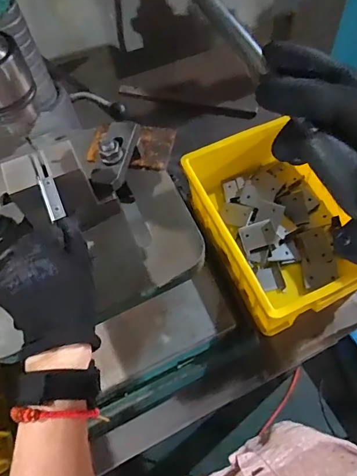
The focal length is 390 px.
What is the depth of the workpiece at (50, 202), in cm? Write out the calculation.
Edges: (44, 177), (59, 220)
Actual size ≈ 4.2 cm
Size in pixels = sqrt((59 - 44)^2 + (220 - 177)^2) = 46 px
Depth = focal length * actual size / size in pixels = 390 * 4.2 / 46 = 35.6 cm
